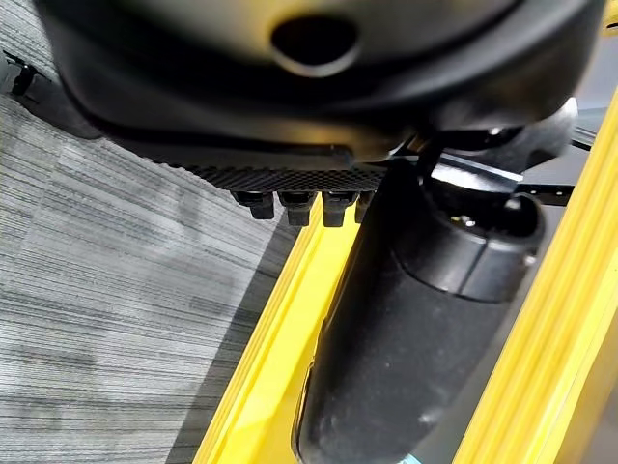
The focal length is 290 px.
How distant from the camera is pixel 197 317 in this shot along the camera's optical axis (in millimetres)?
601

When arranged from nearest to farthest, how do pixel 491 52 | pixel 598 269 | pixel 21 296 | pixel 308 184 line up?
pixel 491 52 → pixel 308 184 → pixel 598 269 → pixel 21 296

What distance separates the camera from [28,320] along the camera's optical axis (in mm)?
461

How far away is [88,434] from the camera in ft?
1.77

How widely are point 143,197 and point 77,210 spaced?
9.4cm

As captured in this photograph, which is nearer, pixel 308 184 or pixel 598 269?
pixel 308 184

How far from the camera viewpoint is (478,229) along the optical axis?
61mm

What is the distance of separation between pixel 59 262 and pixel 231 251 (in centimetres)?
27.2

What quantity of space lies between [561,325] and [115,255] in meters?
0.62

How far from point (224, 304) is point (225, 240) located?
141 millimetres

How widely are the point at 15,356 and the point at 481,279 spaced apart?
26.87 inches

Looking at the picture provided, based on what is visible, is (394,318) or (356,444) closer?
(394,318)

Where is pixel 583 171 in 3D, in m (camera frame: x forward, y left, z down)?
(0.291, -0.260, -0.073)

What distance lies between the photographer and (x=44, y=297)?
18.37 inches

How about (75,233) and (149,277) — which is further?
(149,277)

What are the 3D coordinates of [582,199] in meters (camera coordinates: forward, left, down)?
(0.285, -0.253, -0.044)

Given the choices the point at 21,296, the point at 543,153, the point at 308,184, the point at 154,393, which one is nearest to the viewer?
the point at 543,153

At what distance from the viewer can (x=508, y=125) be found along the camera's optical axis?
5.4cm

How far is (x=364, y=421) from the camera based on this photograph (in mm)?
88

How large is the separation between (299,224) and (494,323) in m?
0.17

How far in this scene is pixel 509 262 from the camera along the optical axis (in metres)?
0.06

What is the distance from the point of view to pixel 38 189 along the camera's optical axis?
0.44 metres

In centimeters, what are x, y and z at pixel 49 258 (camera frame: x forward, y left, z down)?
(46.0, 43.3, 2.1)
